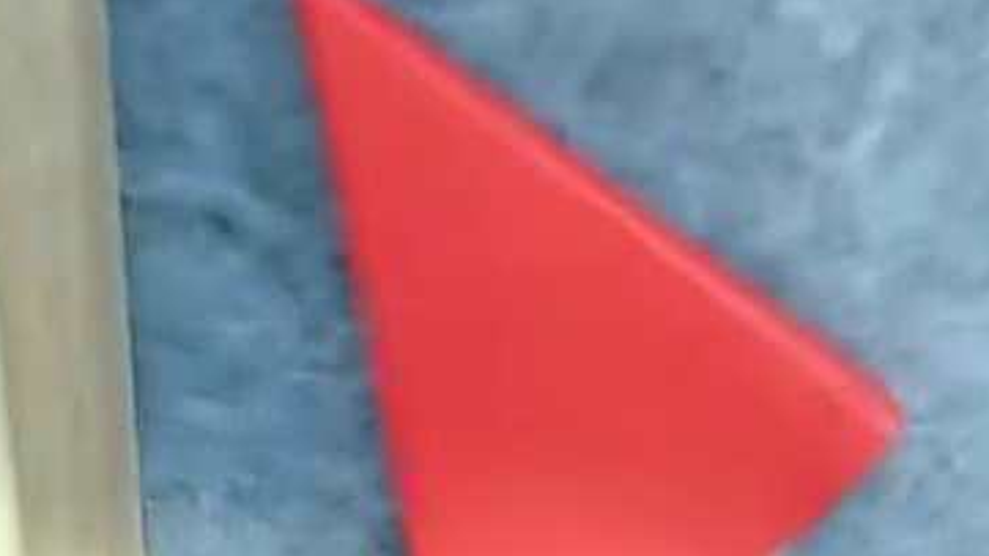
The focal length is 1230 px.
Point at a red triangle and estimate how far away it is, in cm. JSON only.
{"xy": [571, 453], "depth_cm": 11.7}
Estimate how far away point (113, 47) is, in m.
0.110
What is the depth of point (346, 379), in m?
0.123
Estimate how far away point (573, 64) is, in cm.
10.9
